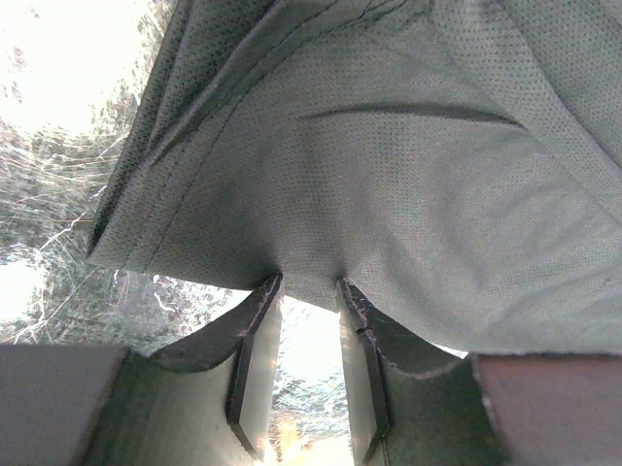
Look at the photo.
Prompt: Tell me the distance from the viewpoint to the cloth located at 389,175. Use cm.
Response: Approx. 13.0 cm

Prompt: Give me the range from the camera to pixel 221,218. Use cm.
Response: Approx. 12.1 cm

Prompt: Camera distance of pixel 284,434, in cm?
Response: Approx. 26.0 cm

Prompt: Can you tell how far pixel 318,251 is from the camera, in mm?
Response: Approx. 140 mm

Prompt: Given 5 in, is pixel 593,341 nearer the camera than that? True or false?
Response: False

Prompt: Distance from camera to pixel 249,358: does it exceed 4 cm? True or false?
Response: True

